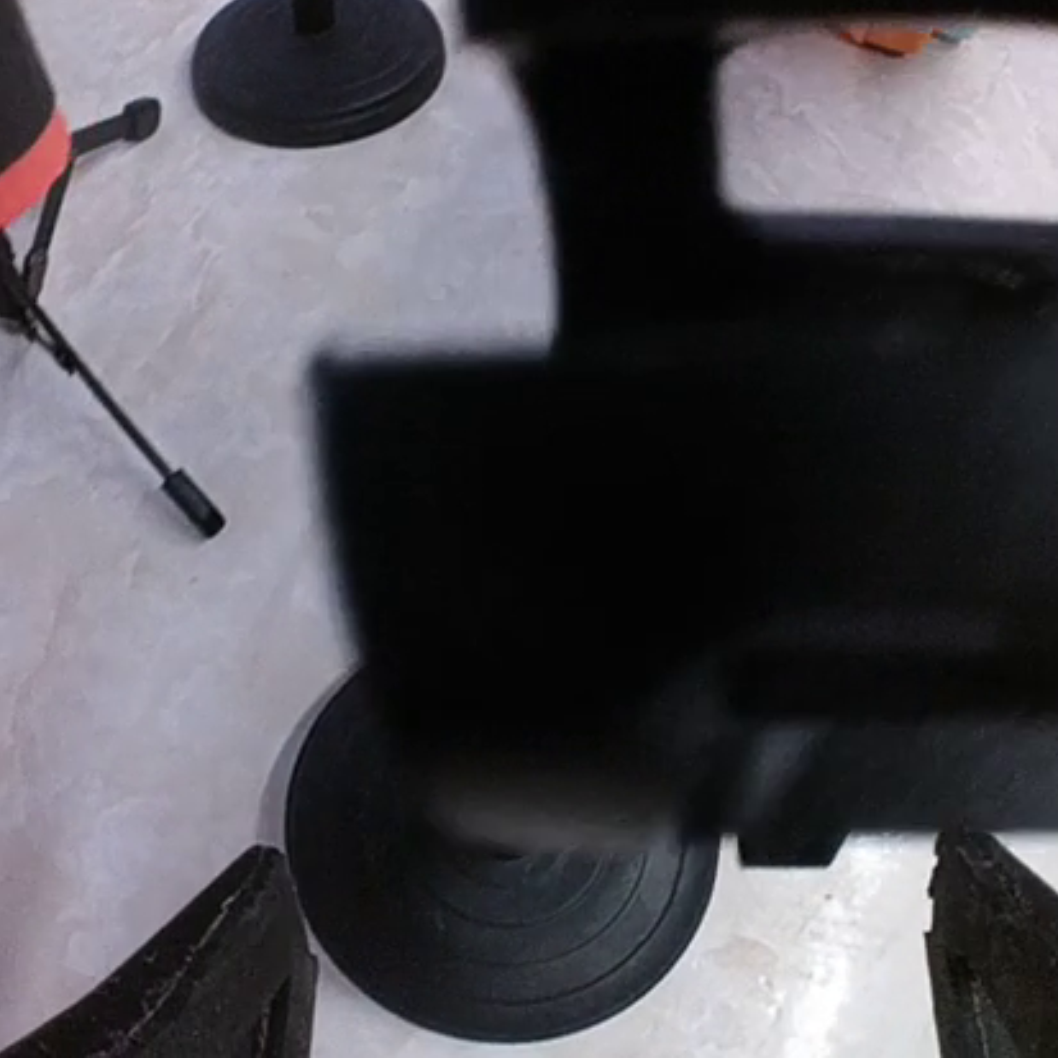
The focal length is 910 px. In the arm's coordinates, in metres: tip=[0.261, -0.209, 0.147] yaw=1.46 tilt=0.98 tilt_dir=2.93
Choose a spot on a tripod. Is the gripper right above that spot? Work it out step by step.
Tripod: pixel (8, 288)
Where the gripper would land: (538, 906)
Offset right in the image ≈ -0.176 m
Offset up in the image ≈ 0.165 m
Image right, in the arm's axes = (cos(yaw), sin(yaw)) = (cos(1.46), sin(1.46)) = (0.111, 0.994)
Image up, in the arm's axes = (-sin(yaw), cos(yaw)) = (-0.994, 0.111)
Move = offset right · image right + offset up · image up = -0.176 · (0.111, 0.994) + 0.165 · (-0.994, 0.111) = (-0.184, -0.157) m
Target = tip + move = (0.261, -0.209) + (-0.184, -0.157) = (0.077, -0.366) m
Length of the move = √((-0.184)² + (-0.157)²) = 0.242 m
Lined up (within 0.02 m)? 0.242 ≥ 0.02, so no
